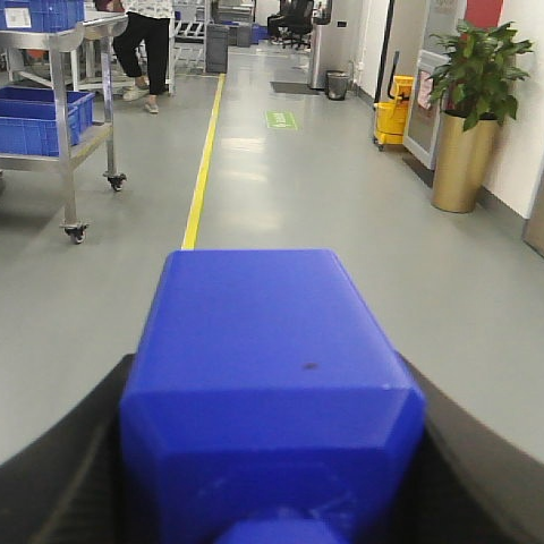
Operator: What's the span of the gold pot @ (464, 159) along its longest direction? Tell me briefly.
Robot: It's about 0.46 meters long.
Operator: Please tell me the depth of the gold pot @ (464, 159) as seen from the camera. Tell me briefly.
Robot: It's 3.07 meters away.
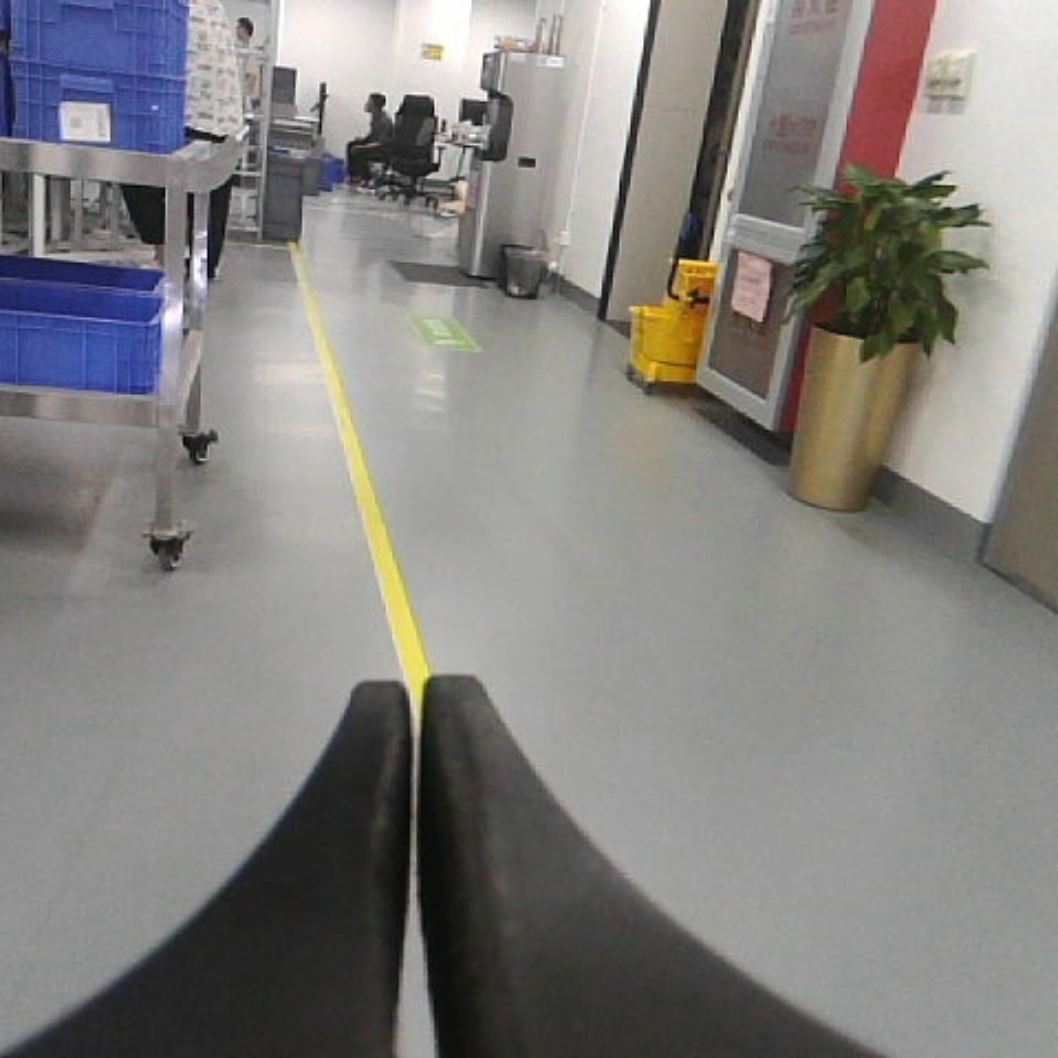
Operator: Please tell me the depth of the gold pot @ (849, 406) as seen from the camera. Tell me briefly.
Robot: It's 3.23 meters away.
